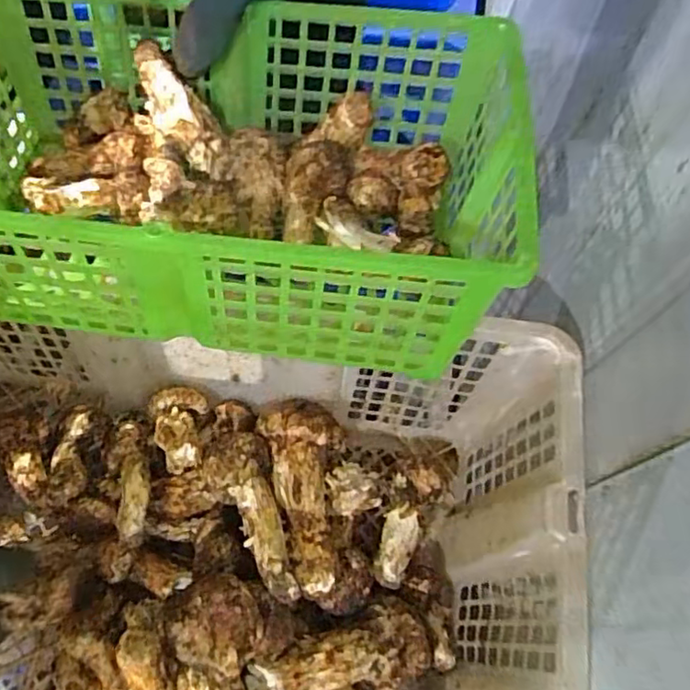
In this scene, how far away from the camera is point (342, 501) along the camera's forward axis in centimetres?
44.6

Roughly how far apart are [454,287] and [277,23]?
233 mm

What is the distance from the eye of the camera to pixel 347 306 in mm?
321

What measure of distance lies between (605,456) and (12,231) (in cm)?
33.8

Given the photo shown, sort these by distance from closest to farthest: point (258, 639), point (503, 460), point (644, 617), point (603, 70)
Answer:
1. point (644, 617)
2. point (258, 639)
3. point (503, 460)
4. point (603, 70)

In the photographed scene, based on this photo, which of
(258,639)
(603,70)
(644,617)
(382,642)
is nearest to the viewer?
(644,617)

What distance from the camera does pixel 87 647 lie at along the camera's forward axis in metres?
0.37

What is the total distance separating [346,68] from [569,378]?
24.7cm

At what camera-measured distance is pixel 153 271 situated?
1.007 feet

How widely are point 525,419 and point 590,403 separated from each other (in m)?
0.04

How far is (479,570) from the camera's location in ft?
1.43

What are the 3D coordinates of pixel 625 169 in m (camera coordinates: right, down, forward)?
(0.169, -0.104, 0.437)

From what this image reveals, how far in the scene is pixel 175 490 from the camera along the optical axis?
0.46 meters

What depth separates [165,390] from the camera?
1.562 ft

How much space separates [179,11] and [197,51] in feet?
0.11

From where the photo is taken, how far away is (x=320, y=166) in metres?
0.41

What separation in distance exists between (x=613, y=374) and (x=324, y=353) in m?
0.17

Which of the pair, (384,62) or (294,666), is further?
(384,62)

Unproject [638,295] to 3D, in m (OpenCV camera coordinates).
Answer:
(0.157, -0.023, 0.378)

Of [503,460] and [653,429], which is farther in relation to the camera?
[503,460]

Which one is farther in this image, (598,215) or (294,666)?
(598,215)

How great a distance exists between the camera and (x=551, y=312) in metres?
0.49

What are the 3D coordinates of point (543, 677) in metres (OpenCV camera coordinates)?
(0.107, 0.183, 0.332)
